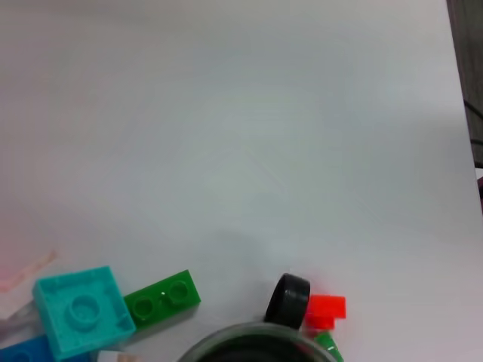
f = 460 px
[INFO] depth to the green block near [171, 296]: 20 centimeters
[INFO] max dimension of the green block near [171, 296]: 3 centimeters
